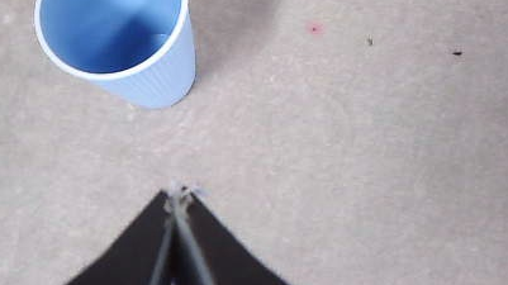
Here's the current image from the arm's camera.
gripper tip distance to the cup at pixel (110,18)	25 centimetres
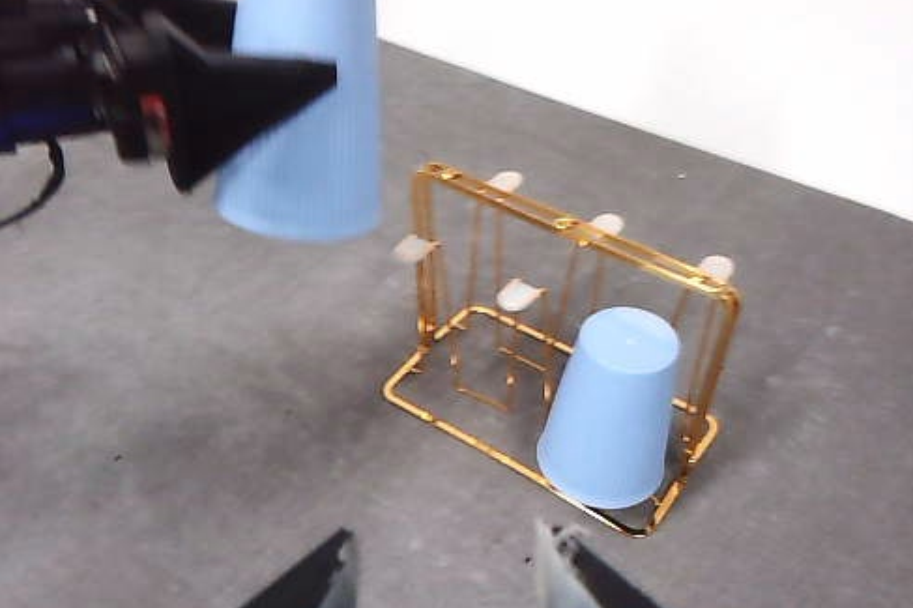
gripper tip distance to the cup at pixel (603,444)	37 centimetres
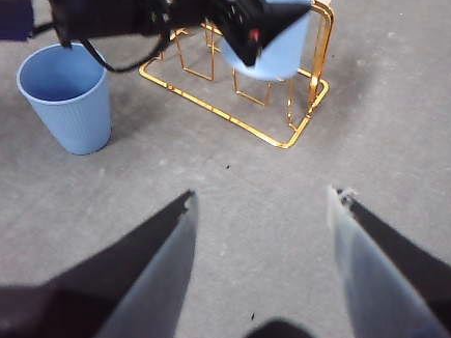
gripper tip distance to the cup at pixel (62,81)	44 centimetres
